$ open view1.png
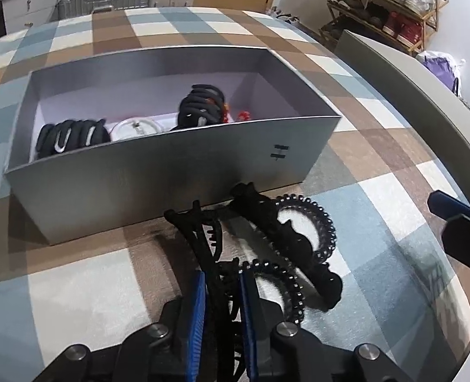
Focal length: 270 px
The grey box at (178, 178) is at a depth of 133 mm.
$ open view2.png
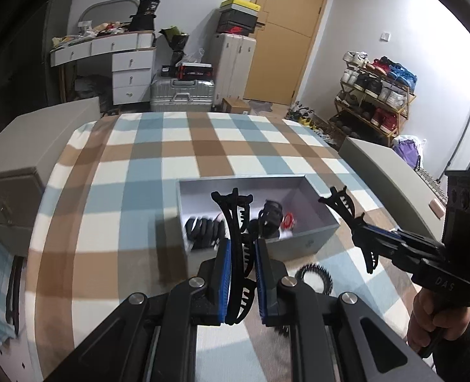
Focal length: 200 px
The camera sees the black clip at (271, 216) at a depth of 231 mm.
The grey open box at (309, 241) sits 211 mm from the camera.
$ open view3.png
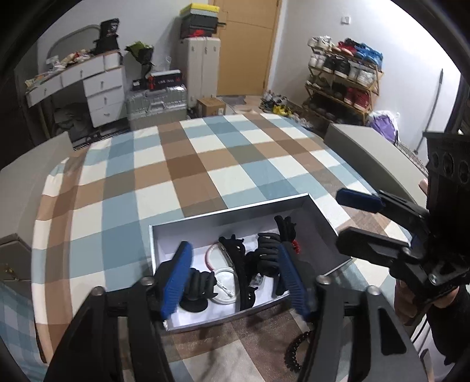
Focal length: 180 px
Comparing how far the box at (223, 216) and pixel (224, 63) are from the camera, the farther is pixel (224, 63).
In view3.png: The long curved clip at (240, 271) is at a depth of 182 mm.
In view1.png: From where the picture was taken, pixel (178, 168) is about 127 mm away.
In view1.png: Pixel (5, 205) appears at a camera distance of 131 mm.
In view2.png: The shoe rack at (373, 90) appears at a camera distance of 1067 mm.
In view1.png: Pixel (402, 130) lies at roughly 322 mm from the camera.
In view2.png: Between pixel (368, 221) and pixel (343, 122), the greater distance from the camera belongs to pixel (343, 122).
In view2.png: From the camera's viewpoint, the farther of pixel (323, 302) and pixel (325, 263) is pixel (325, 263).
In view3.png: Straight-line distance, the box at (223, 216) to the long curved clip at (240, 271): 61 mm.
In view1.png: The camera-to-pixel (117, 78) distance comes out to 163 mm.
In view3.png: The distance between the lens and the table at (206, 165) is 324 mm.
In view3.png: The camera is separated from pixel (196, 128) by 422 mm.
